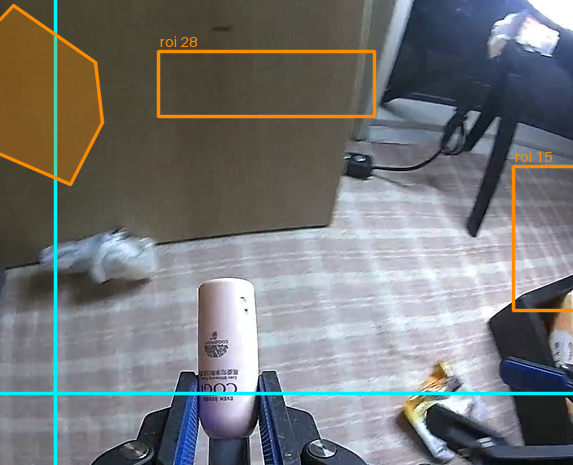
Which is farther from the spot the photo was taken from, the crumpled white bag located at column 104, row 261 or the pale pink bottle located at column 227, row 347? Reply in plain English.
I think the crumpled white bag.
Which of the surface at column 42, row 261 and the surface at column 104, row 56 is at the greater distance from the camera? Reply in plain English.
I think the surface at column 42, row 261.
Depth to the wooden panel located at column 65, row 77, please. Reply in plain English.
Its depth is about 14.6 cm.
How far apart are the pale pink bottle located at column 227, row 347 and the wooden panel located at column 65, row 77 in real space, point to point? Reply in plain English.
About 16.1 cm.
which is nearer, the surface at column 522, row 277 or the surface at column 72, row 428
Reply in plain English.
I'd say the surface at column 72, row 428.
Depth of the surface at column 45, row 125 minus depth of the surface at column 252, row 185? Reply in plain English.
My estimate is -7.3 cm.
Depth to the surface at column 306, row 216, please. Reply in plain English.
26.2 cm, roughly.
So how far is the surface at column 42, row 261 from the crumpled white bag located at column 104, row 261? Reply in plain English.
~4.9 cm
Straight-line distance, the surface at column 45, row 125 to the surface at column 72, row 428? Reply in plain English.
Around 18.2 cm.
